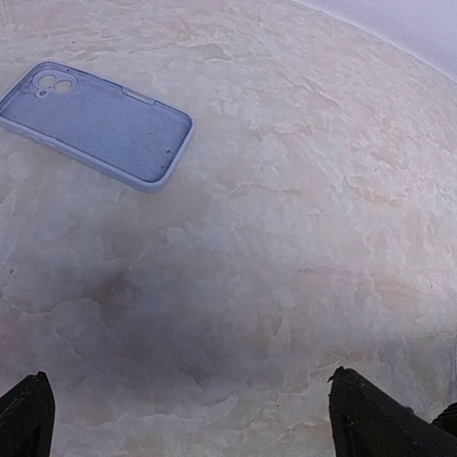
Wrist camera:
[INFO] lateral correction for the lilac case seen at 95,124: Left.
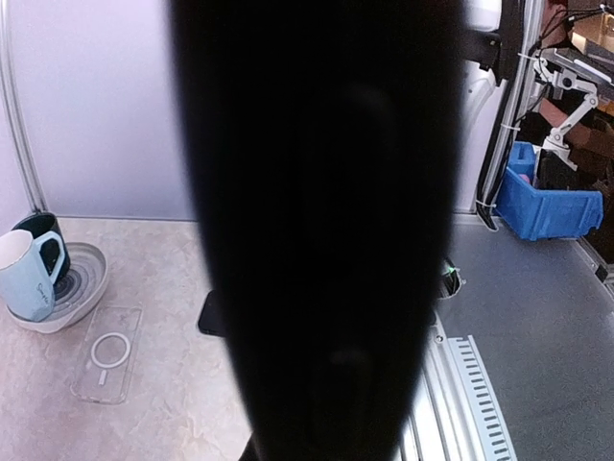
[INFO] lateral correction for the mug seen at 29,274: Left.
